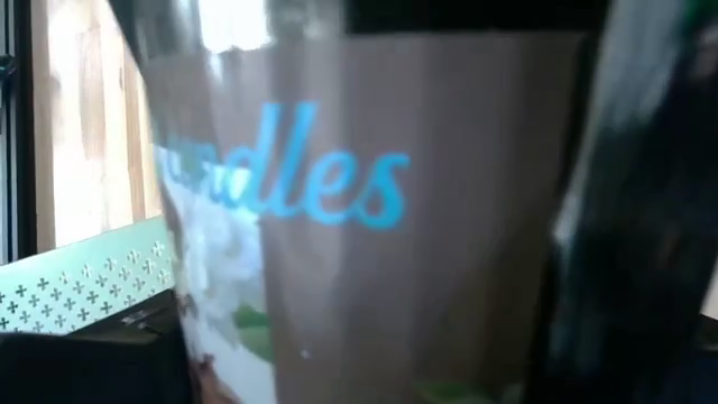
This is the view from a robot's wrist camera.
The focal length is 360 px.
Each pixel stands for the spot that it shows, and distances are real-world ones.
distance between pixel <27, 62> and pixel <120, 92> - 14.2 cm.
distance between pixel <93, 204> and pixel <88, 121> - 9.7 cm.
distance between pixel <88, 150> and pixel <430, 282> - 48.3 cm.
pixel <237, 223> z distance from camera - 5.4 cm.
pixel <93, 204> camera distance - 39.7 cm.
